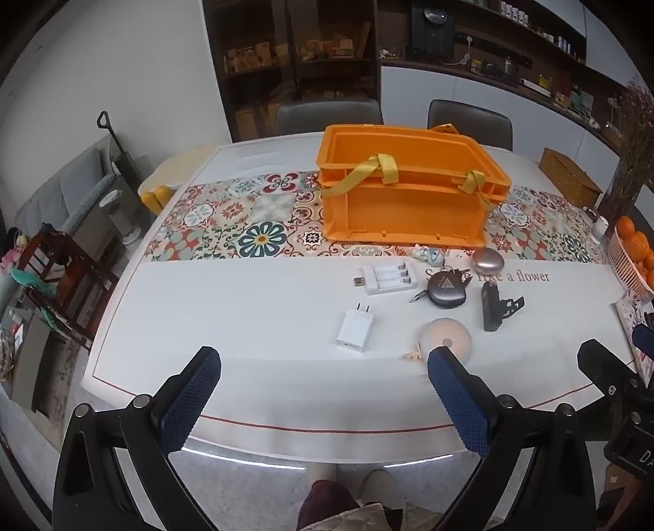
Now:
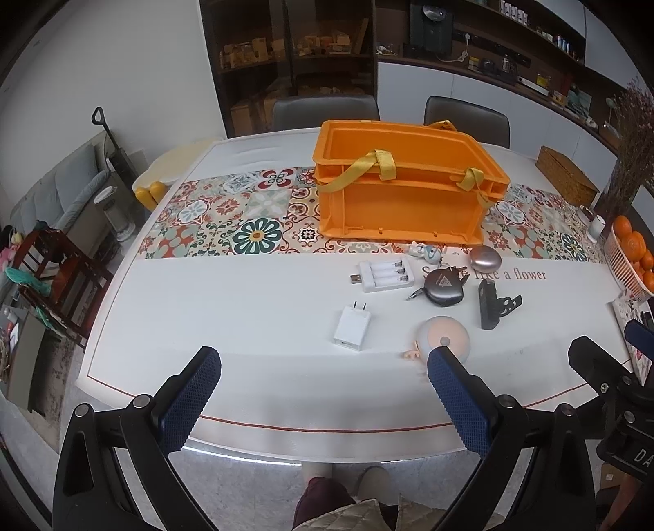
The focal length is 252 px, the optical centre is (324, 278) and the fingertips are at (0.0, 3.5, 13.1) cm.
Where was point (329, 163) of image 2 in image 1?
[332, 167]
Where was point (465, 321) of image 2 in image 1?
[468, 323]
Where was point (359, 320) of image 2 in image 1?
[362, 322]
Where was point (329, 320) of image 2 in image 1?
[332, 322]
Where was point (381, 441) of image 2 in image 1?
[383, 442]
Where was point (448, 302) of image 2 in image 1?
[450, 304]
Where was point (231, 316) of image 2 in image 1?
[236, 318]
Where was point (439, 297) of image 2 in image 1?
[442, 300]
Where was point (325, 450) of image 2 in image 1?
[329, 451]
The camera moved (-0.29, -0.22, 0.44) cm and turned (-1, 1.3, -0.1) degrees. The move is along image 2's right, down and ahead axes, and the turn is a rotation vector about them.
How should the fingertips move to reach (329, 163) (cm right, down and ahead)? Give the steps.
Match in image 1: (332, 167)
Lens distortion: small
With the camera's turn undone = (332, 167) rotated by (1, -1.3, 0.1) degrees = (327, 162)
Shift in x = 327 - 329 = -2 px, too small to triangulate
Depth ≈ 29.6 cm
Right of the camera ≈ 0.6 cm
Down from the camera ≈ -14.5 cm
From the fingertips = (right, down, depth) - fingertips = (0.6, -14.5, 29.6) - (0.0, 3.5, 13.1) = (0.6, -18.0, 16.5) cm
Would the fingertips close on that exact spot? no
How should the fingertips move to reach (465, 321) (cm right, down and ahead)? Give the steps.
Match in image 1: (468, 323)
Lens distortion: too large to triangulate
Depth ≈ 31.0 cm
Right of the camera ≈ 19.9 cm
Down from the camera ≈ 6.1 cm
From the fingertips = (right, down, depth) - fingertips = (19.9, 6.1, 31.0) - (0.0, 3.5, 13.1) = (19.9, 2.6, 17.9) cm
Would the fingertips close on that exact spot? no
